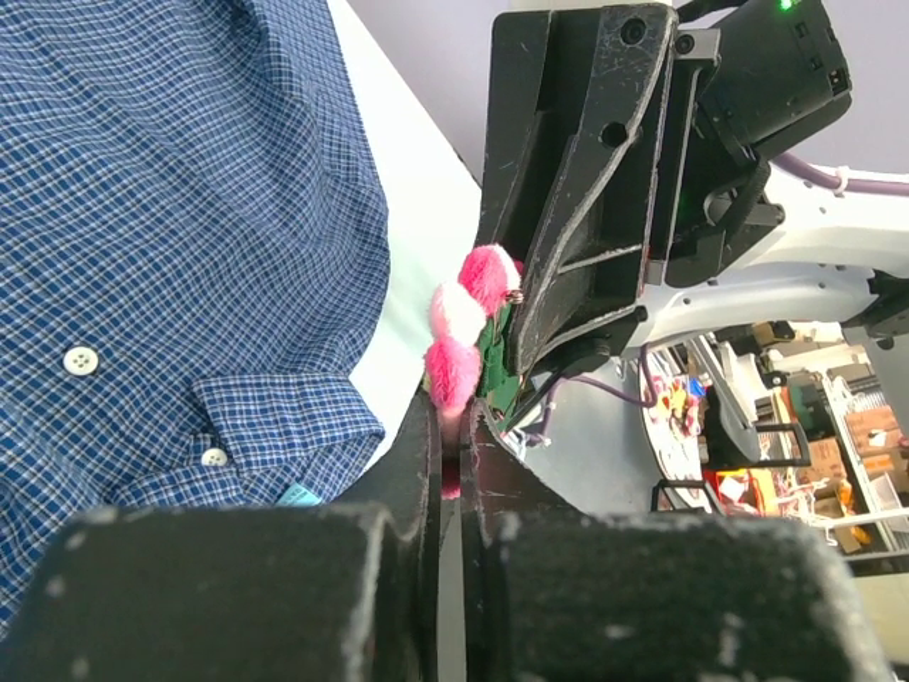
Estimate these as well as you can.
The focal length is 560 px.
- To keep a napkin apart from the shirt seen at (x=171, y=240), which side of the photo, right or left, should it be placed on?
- Right
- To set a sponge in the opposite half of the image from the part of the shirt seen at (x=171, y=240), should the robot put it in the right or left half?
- Right
